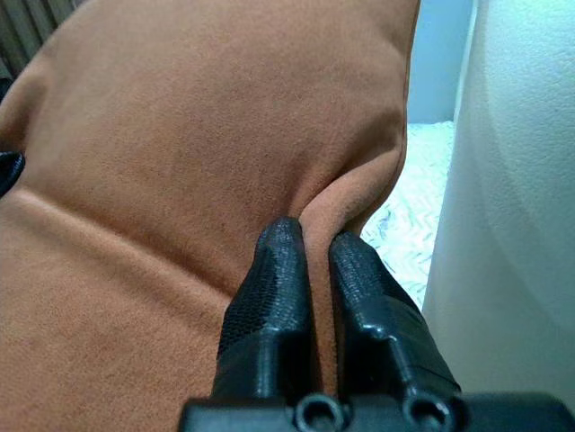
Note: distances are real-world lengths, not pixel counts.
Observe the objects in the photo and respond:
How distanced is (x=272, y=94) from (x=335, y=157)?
0.028 metres

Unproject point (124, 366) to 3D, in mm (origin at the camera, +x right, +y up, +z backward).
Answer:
(-40, -38, -90)

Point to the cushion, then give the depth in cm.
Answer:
(181, 162), 11.0 cm

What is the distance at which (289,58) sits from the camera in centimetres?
11.5

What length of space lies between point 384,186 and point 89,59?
5.18 inches

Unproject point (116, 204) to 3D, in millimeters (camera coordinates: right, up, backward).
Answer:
(-53, 3, -113)

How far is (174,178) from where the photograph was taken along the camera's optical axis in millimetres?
109

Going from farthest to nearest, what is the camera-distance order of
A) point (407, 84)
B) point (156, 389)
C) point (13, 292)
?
1. point (407, 84)
2. point (13, 292)
3. point (156, 389)

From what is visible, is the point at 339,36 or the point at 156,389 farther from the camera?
the point at 339,36

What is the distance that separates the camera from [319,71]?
0.115 meters

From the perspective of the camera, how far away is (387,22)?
0.135 meters

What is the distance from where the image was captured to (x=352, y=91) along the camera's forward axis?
115 millimetres

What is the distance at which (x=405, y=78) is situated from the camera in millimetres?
131

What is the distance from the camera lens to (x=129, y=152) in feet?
0.378

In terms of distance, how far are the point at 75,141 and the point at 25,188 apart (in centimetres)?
3.4

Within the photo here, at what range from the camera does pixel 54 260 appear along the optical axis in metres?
0.114

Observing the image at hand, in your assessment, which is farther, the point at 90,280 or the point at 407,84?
the point at 407,84
